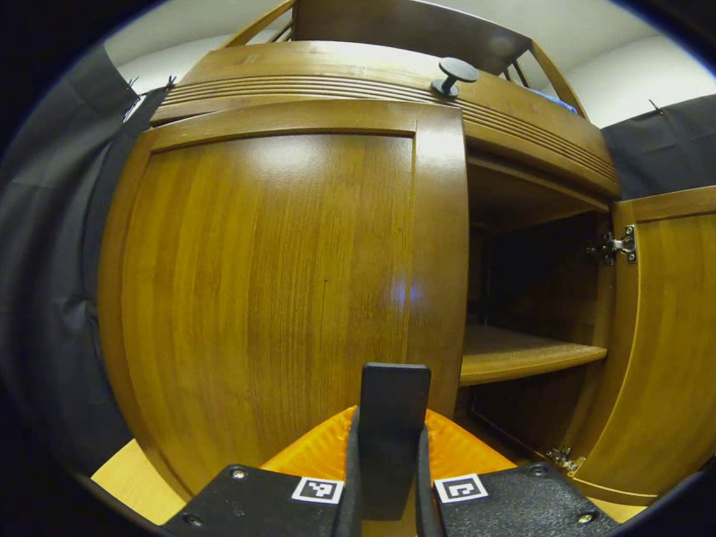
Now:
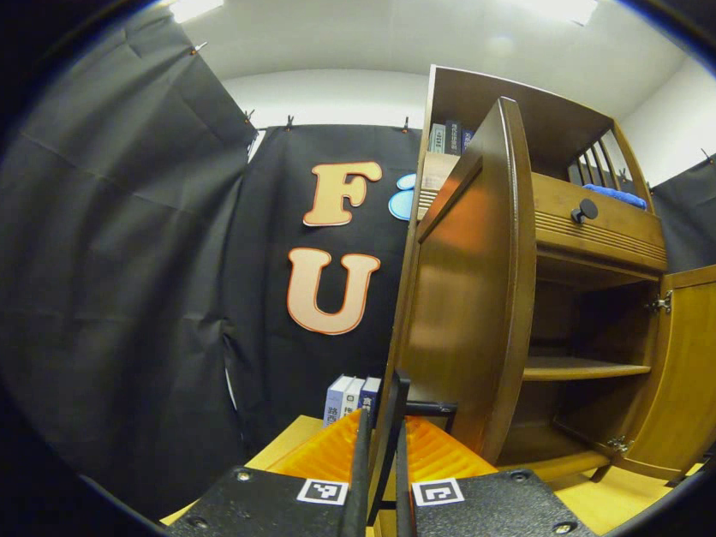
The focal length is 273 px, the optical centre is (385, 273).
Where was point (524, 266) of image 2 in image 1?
moved
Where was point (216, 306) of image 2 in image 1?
[78, 286]
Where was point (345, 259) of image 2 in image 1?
hidden
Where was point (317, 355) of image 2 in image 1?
hidden
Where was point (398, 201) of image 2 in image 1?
hidden
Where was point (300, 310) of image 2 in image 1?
hidden
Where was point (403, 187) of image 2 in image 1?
hidden
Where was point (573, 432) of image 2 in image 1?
[492, 431]
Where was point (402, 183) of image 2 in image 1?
hidden
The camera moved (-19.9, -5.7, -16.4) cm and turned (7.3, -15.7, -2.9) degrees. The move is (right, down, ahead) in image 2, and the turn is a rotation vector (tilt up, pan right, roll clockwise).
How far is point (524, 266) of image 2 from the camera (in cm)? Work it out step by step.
In image 1: it moved, so can't triangulate
Estimated depth ≈ 13.0 cm
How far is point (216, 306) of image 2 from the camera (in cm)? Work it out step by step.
In image 1: (78, 286)
Lens distortion: too large to triangulate
Estimated depth ≈ 78.2 cm
